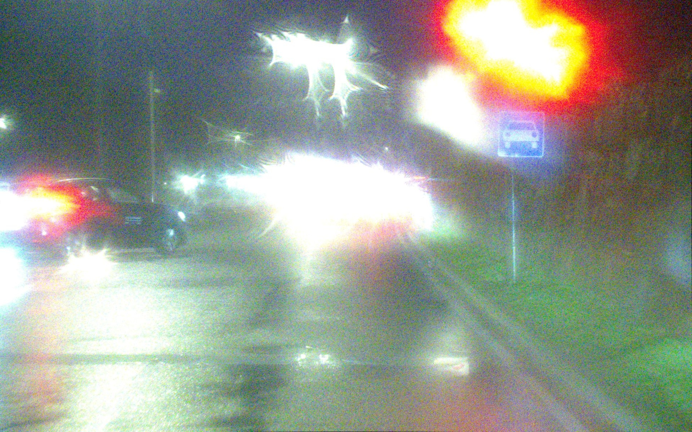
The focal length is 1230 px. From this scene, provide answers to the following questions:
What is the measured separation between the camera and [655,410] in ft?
25.0

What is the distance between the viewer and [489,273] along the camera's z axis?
18270 mm

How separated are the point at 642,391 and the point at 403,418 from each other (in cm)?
159

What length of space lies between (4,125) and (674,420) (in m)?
20.8

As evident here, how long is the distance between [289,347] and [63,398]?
3349 mm

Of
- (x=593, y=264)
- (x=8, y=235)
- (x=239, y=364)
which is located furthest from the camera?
(x=8, y=235)

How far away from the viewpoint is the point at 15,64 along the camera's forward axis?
84.5ft

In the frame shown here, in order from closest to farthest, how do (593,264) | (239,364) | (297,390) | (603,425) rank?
(603,425) → (297,390) → (239,364) → (593,264)

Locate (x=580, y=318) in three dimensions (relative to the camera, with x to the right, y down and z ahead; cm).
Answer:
(226, 102, 1177)

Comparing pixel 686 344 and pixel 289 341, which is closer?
pixel 686 344

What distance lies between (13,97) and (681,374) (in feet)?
64.7

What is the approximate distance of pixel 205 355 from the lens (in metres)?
10.8

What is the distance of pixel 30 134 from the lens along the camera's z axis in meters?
25.8

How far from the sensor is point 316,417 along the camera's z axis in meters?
8.03

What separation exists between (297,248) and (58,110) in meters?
51.6

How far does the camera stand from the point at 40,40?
25.8 m

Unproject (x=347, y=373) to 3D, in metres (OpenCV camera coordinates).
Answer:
(0.03, 1.31, 10.08)

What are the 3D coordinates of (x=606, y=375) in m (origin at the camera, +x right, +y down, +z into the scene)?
(1.92, 1.19, 9.03)

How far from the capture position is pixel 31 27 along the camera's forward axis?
84.4 ft

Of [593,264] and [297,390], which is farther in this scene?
[593,264]

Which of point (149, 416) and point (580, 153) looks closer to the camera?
point (149, 416)

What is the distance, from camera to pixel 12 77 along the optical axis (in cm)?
2569

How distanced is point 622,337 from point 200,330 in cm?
425
